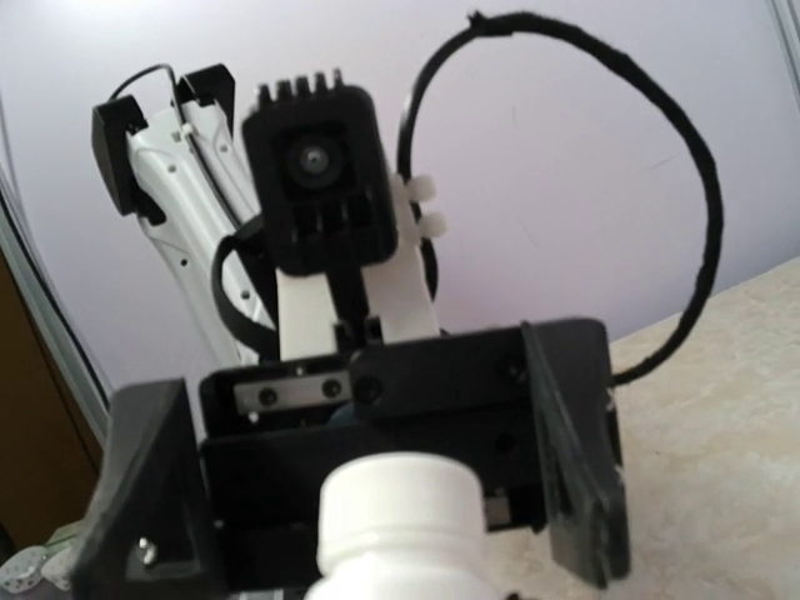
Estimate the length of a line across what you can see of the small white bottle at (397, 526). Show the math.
True size ≈ 2.4 cm
Edges: (319, 526), (484, 526)
Apparent size = 484 - 319 = 165 px
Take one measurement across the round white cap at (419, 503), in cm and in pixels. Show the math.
True size ≈ 2.5 cm
Edges: (319, 518), (481, 495)
Apparent size = sqrt((481 - 319)^2 + (518 - 495)^2) = 164 px
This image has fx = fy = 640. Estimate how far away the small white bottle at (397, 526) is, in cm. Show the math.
Depth = focal length * true size / apparent size = 640 * 2.4 / 165 = 9.3 cm
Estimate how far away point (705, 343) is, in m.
0.652
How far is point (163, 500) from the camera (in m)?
0.156
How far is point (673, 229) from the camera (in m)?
0.787
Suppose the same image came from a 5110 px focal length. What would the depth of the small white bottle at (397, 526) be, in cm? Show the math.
Depth = focal length * true size / apparent size = 5110 * 2.4 / 165 = 74.3 cm
